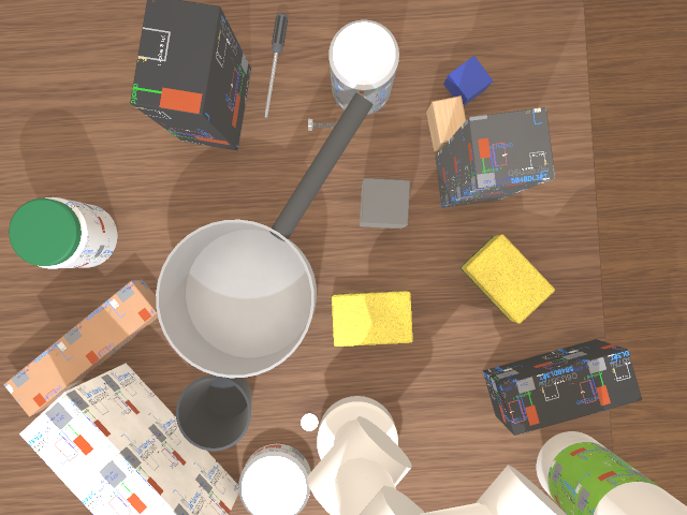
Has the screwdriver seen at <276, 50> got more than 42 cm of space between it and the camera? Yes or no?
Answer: Yes.
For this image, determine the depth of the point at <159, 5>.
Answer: Roughly 51.9 cm.
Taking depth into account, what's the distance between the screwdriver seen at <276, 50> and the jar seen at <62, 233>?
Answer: Roughly 32.6 cm.
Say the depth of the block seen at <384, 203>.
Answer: Roughly 61.0 cm.
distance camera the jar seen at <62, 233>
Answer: Roughly 58.4 cm.
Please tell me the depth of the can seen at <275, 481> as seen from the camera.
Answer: Roughly 65.2 cm.
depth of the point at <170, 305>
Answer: Roughly 62.8 cm.
